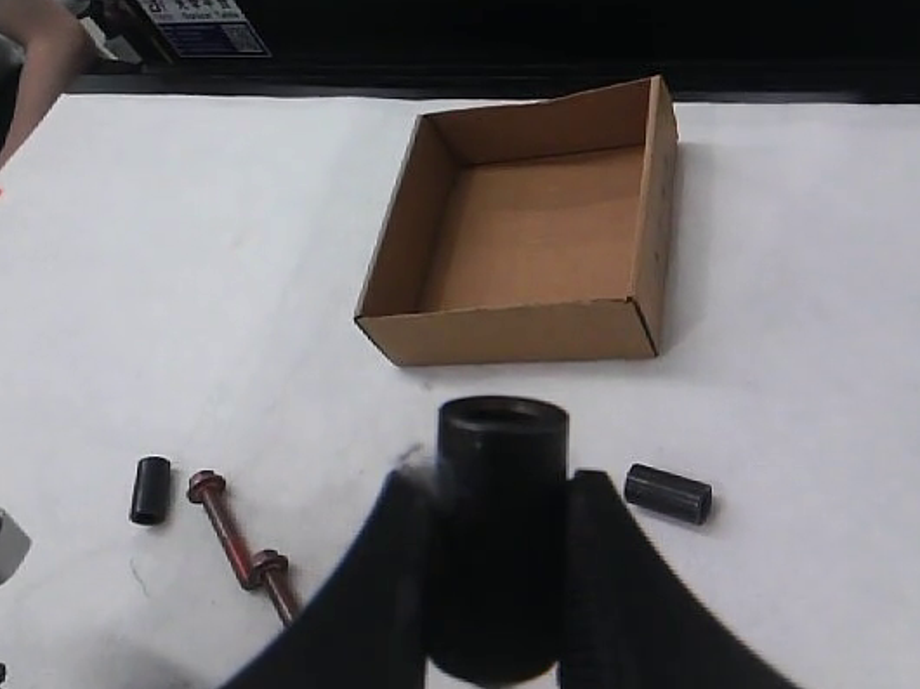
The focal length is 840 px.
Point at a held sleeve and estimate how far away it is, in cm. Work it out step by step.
Position in the image: (500, 563)
Edges: (488, 686), (504, 395)
Span in the image = √((504 - 488)² + (686 - 395)²) = 291 px
Physical span ≈ 3.6 cm
Distance from the camera = focal length · physical span / span in the image = 840 · 3.6 / 291 = 10.4 cm
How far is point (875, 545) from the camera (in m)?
0.327
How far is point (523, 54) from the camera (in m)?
0.600
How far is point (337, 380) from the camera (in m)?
0.474
